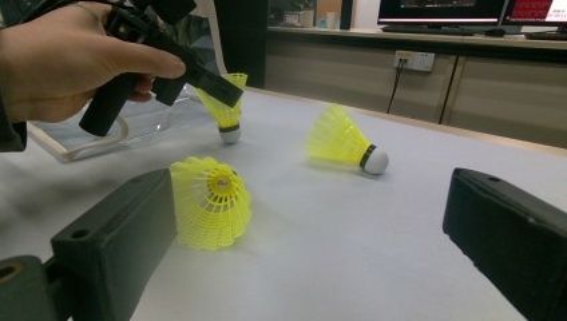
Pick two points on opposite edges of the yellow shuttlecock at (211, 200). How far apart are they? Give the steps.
Real size ~ 6.2 cm
Opposite edges: (208, 158), (216, 248)
Size in pixels = sqrt((216 - 208)**2 + (248 - 158)**2) = 90 px
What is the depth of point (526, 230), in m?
0.066
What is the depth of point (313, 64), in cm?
168.8
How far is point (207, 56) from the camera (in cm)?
40.2
